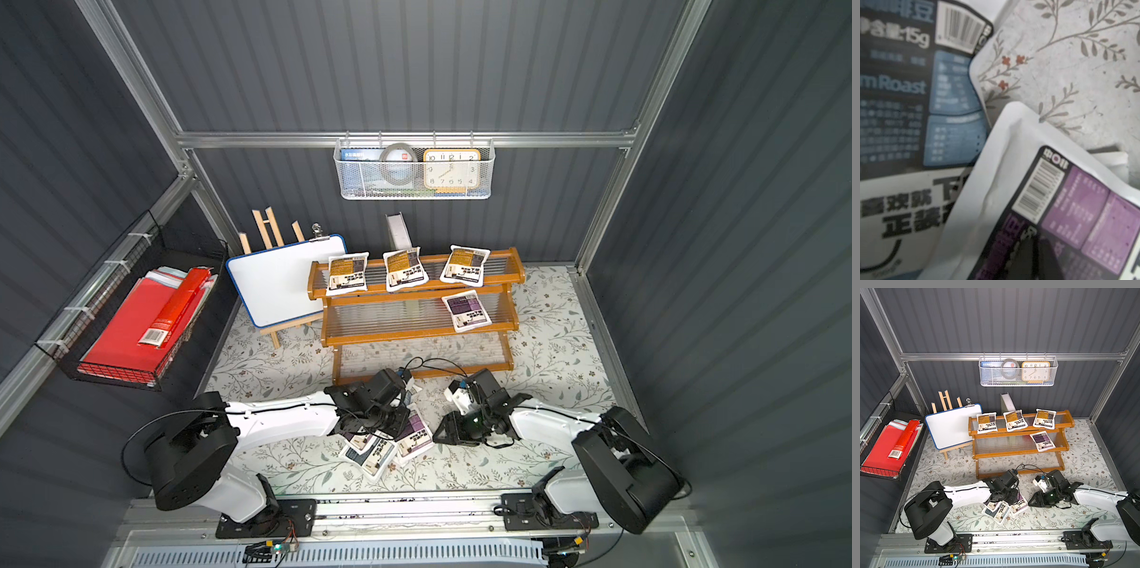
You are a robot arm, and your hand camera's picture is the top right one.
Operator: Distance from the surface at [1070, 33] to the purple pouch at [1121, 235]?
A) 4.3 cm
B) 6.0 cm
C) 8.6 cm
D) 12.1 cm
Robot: C)
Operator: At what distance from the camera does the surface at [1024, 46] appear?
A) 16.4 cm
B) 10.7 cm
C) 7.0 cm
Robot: B)
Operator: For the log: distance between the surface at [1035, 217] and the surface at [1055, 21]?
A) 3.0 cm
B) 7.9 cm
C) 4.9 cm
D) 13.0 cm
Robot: B)
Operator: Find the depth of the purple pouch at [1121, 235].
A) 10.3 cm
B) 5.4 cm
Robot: A)
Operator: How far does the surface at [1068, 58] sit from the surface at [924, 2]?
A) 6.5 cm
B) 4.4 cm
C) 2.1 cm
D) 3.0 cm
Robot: A)
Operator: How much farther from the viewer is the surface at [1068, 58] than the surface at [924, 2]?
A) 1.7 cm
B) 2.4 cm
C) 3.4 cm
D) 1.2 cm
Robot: C)
